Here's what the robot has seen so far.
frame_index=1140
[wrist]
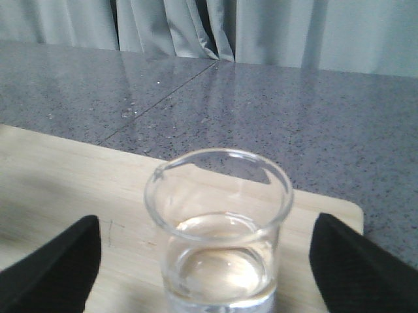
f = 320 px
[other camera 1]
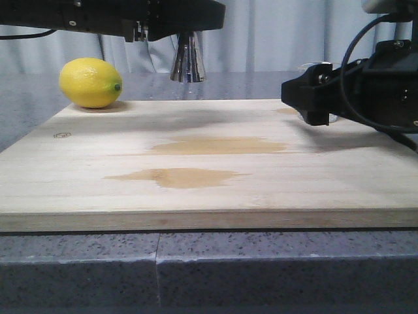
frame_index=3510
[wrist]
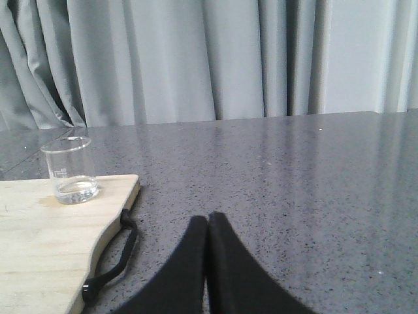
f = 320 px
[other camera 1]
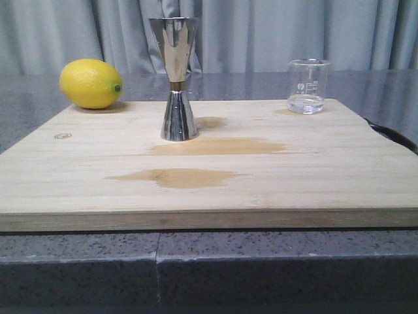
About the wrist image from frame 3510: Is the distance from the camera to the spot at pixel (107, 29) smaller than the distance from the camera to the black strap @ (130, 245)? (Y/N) N
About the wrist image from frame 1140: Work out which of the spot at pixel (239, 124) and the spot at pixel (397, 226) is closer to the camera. the spot at pixel (397, 226)
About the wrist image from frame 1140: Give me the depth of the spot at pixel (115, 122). about 329 millimetres
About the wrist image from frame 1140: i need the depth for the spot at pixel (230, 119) about 332 millimetres
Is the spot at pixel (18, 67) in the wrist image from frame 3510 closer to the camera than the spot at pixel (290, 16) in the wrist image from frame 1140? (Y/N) N
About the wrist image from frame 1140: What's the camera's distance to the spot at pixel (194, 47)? about 539 millimetres
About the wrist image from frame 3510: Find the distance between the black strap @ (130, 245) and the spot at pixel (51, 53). about 534 millimetres
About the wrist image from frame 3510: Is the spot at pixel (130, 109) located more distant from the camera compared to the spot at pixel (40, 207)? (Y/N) Y
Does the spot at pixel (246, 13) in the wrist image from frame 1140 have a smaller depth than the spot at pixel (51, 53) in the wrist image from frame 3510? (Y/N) Y
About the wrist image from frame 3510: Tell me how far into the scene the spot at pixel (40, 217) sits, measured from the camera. about 314 millimetres
